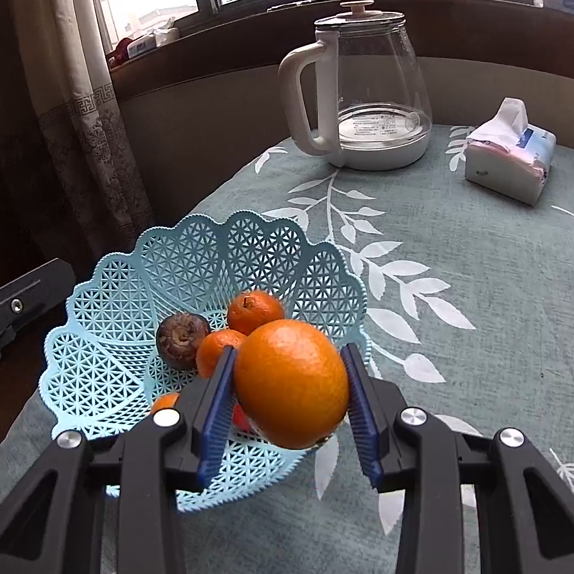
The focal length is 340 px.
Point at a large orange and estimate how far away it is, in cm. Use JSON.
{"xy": [291, 379], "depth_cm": 9.3}
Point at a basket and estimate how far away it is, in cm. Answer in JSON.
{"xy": [103, 376], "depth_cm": 20.6}
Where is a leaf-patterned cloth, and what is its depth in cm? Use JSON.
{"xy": [512, 270], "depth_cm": 23.1}
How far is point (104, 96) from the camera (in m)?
0.721
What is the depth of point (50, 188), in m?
1.038
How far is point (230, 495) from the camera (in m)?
0.120
